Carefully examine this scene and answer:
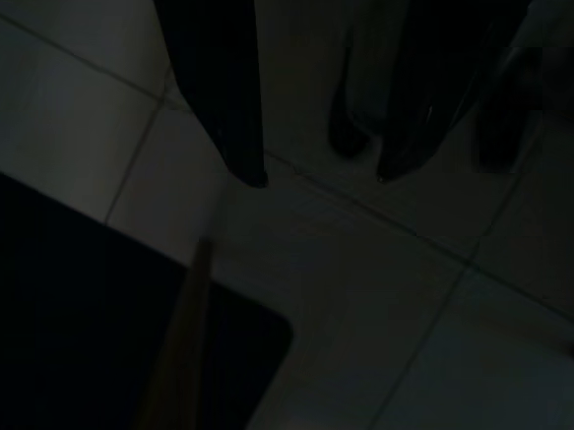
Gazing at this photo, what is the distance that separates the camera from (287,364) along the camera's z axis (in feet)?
2.37

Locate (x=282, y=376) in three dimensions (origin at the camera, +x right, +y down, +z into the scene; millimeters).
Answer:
(-10, 304, 726)

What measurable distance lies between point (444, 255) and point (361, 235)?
0.505 ft

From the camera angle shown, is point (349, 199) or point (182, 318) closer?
point (182, 318)

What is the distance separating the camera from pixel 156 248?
69.8 centimetres

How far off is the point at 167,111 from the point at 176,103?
0.02 m

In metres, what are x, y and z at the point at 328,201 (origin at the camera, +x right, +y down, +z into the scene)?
(0.071, -0.024, 0.681)

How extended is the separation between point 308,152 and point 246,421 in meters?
0.52

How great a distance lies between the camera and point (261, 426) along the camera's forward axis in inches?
29.11

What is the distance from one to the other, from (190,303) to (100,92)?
1.385 feet

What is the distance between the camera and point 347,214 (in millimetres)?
684

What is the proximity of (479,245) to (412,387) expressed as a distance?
296mm

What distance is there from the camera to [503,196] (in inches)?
26.69

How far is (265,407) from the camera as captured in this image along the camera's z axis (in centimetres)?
73.4

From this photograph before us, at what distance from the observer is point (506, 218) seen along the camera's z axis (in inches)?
26.89

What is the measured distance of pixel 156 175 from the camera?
685mm

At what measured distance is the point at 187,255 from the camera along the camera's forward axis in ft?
2.29

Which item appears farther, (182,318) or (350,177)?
(350,177)

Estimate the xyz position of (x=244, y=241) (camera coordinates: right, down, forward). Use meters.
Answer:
(-0.076, 0.047, 0.691)

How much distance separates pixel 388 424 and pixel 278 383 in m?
0.23

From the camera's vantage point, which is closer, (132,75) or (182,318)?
(182,318)
